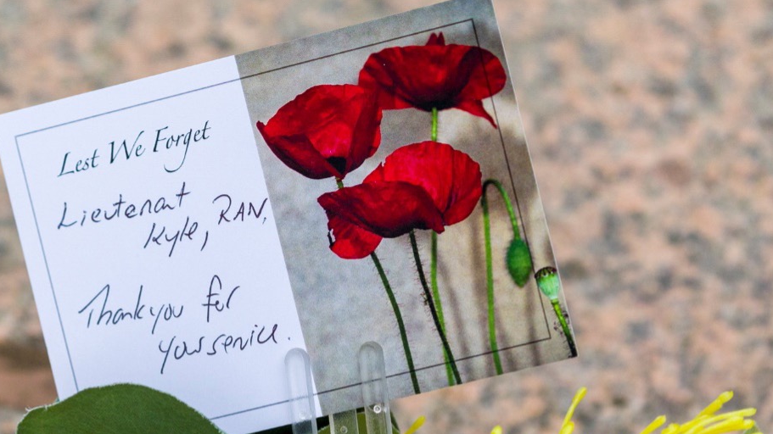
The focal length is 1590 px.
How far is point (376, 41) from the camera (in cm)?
32.6
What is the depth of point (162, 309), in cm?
33.2
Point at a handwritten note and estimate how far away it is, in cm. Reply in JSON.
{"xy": [292, 222], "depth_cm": 33.1}
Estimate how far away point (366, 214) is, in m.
0.328
